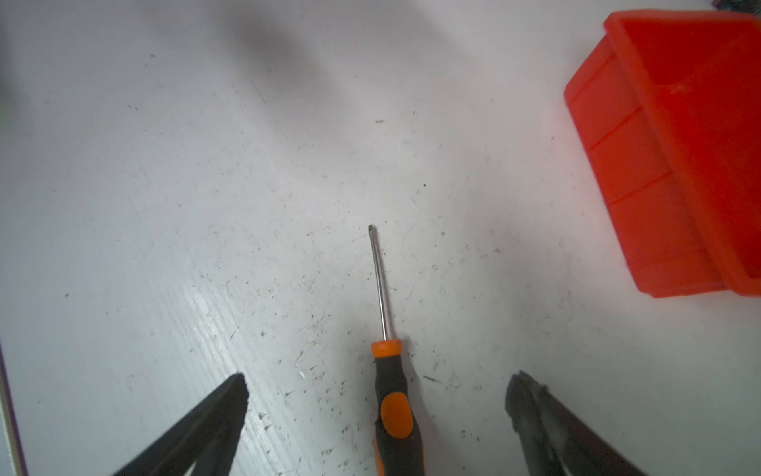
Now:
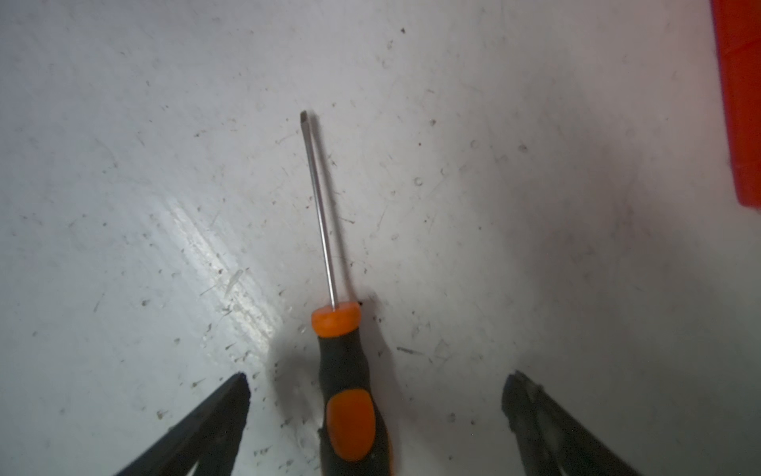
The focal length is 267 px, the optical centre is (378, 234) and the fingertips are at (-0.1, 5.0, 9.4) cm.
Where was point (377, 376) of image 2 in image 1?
[410, 396]
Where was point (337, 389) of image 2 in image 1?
[389, 391]
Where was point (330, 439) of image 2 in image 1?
[384, 426]
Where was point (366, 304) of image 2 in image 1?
[403, 342]
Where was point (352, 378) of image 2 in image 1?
[398, 385]
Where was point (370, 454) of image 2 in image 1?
[411, 436]
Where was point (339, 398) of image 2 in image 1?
[390, 397]
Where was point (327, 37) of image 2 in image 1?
[384, 187]
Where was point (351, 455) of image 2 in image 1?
[399, 434]
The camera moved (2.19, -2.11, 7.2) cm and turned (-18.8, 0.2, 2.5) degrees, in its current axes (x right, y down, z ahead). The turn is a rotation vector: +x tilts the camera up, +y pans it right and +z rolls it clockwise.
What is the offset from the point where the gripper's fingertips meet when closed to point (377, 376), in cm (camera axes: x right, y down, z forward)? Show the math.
In image 1: (410, 396)
Lens distortion: small
With the camera's turn undone = (410, 396) rotated by (18.8, -0.2, -2.5) degrees = (410, 292)
Shift in y = 292 - 376 = -84 px
Pixels from centre = 292 - 234 = 58 px
Depth = (focal length * move down - pixels from centre * move ahead) / shift = (267 * (-2.11) - 58 * 7.2) / (-84) = (-563.37 - 417.6) / (-84) = -980.97 / (-84) = 11.7 cm
Right of the camera: about -0.1 cm
Down from the camera: about 5.9 cm
Offset = (right, down, depth) - fingertips = (-0.1, 5.9, 11.7) - (-0.1, 5.0, 9.4) = (0.0, 0.9, 2.3) cm
If I closed now, would that point be between the fingertips? no
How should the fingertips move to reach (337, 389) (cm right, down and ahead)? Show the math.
In image 1: (389, 391)
Lens distortion: small
With the camera's turn undone = (389, 391) rotated by (18.8, -0.2, -2.5) degrees = (391, 289)
Shift in y = 289 - 389 = -100 px
Pixels from centre = 289 - 234 = 55 px
Depth = (focal length * move down - pixels from centre * move ahead) / shift = (267 * (-2.11) - 55 * 7.2) / (-100) = (-563.37 - 396) / (-100) = -959.37 / (-100) = 9.6 cm
Right of the camera: about -1.5 cm
Down from the camera: about 5.2 cm
Offset = (right, down, depth) - fingertips = (-1.5, 5.2, 9.6) - (-0.1, 5.0, 9.4) = (-1.4, 0.2, 0.2) cm
If I closed now, would that point be between the fingertips? yes
